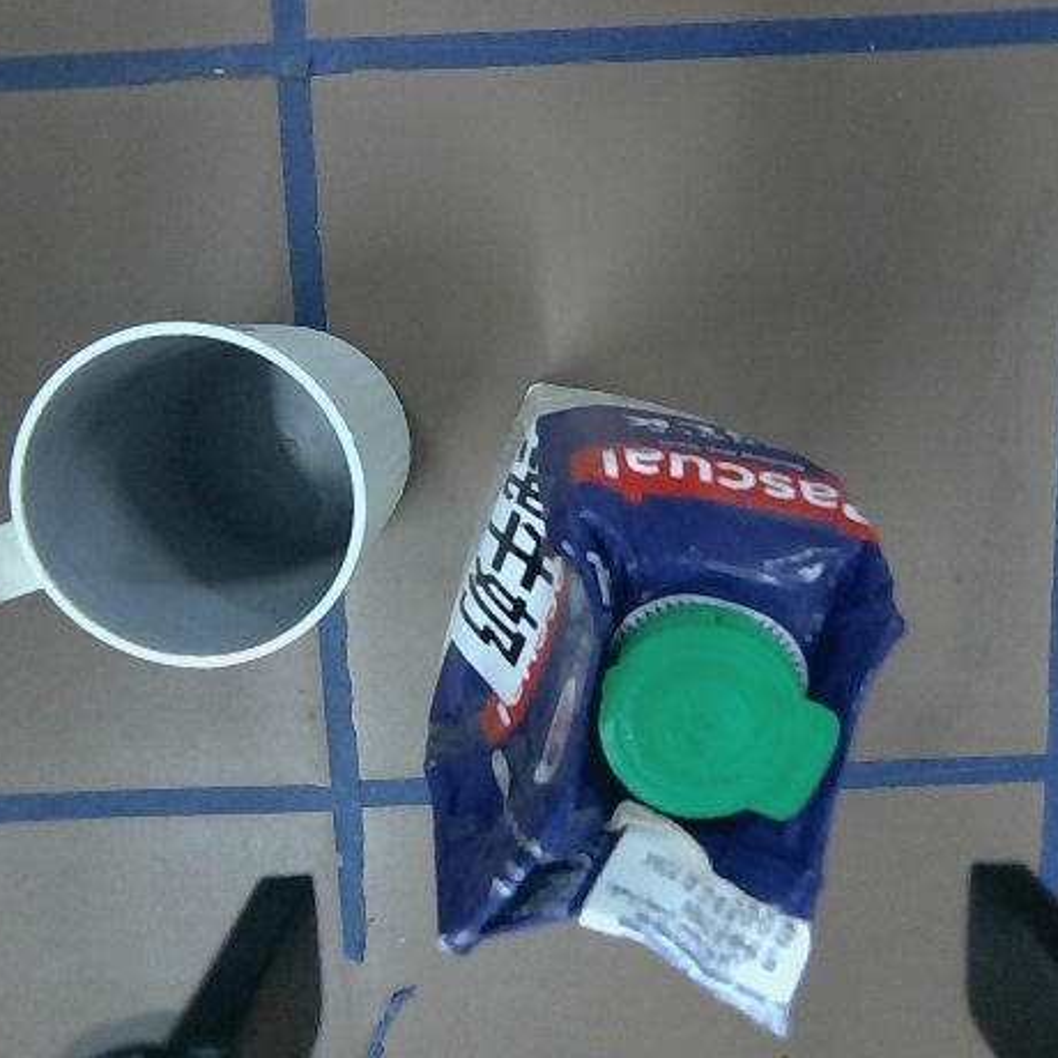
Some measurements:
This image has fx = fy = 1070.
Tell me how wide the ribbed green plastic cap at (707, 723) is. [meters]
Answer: 0.034 meters
